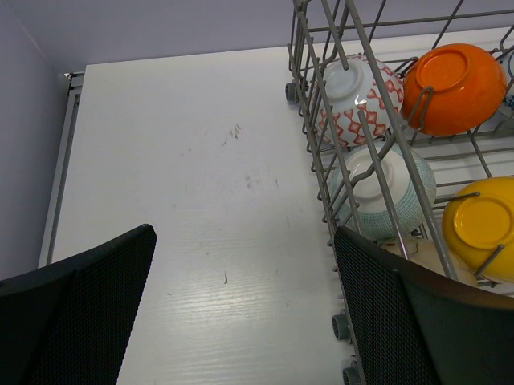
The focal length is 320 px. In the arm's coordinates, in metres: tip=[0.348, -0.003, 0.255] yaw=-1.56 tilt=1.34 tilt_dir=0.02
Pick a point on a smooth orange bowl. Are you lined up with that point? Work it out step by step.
Smooth orange bowl: at (467, 78)
Going straight down, the gripper lands at: (255, 302)
Offset right in the picture ≈ 0.231 m
Offset up in the picture ≈ 0.219 m
Picture right, in the arm's axes = (cos(yaw), sin(yaw)) = (cos(-1.56), sin(-1.56)) = (0.011, -1.000)
Picture up, in the arm's axes = (-sin(yaw), cos(yaw)) = (1.000, 0.011)
Move = offset right × picture right + offset up × picture up = 0.231 × (0.011, -1.000) + 0.219 × (1.000, 0.011) = (0.222, -0.229) m
New position = tip + move = (0.348, -0.003) + (0.222, -0.229) = (0.570, -0.232) m
Length of the move = √(0.222² + (-0.229)²) = 0.319 m
Lined up (within 0.02 m)? 0.319 ≥ 0.02, so no
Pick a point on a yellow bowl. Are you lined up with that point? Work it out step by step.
Yellow bowl: at (477, 222)
Going straight down, the gripper lands at: (255, 302)
Offset right in the picture ≈ 0.215 m
Offset up in the picture ≈ 0.062 m
Picture right, in the arm's axes = (cos(yaw), sin(yaw)) = (cos(-1.56), sin(-1.56)) = (0.011, -1.000)
Picture up, in the arm's axes = (-sin(yaw), cos(yaw)) = (1.000, 0.011)
Move = offset right × picture right + offset up × picture up = 0.215 × (0.011, -1.000) + 0.062 × (1.000, 0.011) = (0.064, -0.214) m
New position = tip + move = (0.348, -0.003) + (0.064, -0.214) = (0.412, -0.217) m
Length of the move = √(0.064² + (-0.214)²) = 0.223 m
Lined up (within 0.02 m)? 0.223 ≥ 0.02, so no
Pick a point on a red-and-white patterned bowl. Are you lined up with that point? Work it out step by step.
Red-and-white patterned bowl: at (352, 90)
Going straight down, the gripper lands at: (255, 302)
Offset right in the picture ≈ 0.106 m
Offset up in the picture ≈ 0.207 m
Picture right, in the arm's axes = (cos(yaw), sin(yaw)) = (cos(-1.56), sin(-1.56)) = (0.011, -1.000)
Picture up, in the arm's axes = (-sin(yaw), cos(yaw)) = (1.000, 0.011)
Move = offset right × picture right + offset up × picture up = 0.106 × (0.011, -1.000) + 0.207 × (1.000, 0.011) = (0.208, -0.104) m
New position = tip + move = (0.348, -0.003) + (0.208, -0.104) = (0.556, -0.107) m
Length of the move = √(0.208² + (-0.104)²) = 0.233 m
Lined up (within 0.02 m)? 0.233 ≥ 0.02, so no
